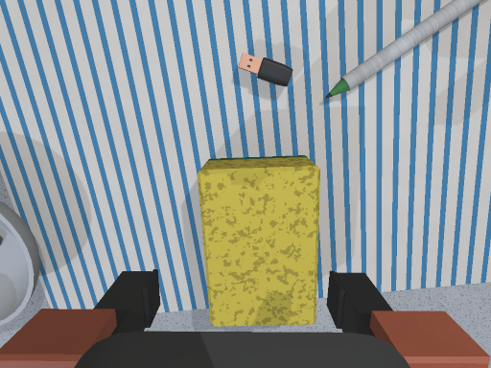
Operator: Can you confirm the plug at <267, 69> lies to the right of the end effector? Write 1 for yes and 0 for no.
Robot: 1
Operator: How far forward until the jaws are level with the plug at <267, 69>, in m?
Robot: Approximately 0.065 m.
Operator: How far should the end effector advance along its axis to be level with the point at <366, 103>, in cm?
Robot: Approximately 7.6 cm.
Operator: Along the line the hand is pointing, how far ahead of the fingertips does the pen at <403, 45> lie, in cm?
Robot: Approximately 6.5 cm.
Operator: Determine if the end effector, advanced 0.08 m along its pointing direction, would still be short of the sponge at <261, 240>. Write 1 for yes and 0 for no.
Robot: 0
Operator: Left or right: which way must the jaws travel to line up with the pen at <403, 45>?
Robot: Right.
